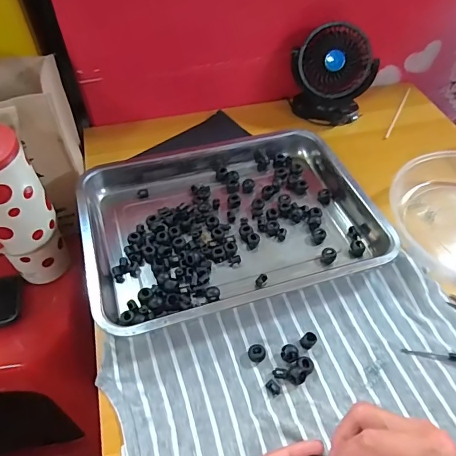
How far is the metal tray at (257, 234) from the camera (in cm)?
51.8
